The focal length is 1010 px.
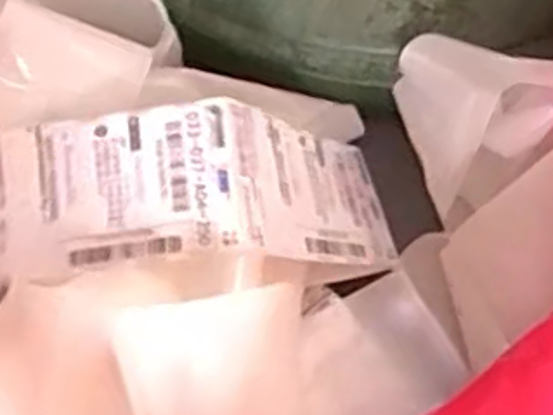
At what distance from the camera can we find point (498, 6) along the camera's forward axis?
0.57 metres

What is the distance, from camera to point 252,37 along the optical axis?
585 millimetres

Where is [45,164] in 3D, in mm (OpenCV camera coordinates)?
(-109, -21, 491)

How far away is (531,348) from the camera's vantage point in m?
0.43

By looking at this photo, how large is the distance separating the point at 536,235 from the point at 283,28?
0.18 m

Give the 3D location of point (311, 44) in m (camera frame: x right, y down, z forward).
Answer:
(0.020, -0.093, 0.578)

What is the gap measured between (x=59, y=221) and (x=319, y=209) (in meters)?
0.13

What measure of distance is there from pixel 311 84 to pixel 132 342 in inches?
8.17

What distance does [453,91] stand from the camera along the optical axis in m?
0.53

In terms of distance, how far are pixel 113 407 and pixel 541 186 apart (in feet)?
0.81

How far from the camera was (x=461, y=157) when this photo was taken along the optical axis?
1.762ft

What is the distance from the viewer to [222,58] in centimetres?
58.5

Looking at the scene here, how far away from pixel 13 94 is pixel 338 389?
0.713 feet

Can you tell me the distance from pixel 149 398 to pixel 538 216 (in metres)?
0.23

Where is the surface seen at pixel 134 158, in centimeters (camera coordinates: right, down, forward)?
(-6.7, -2.3, 48.5)

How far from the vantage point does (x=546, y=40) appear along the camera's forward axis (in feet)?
1.85

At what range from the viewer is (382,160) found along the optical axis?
589 millimetres

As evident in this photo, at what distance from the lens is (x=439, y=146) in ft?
1.80
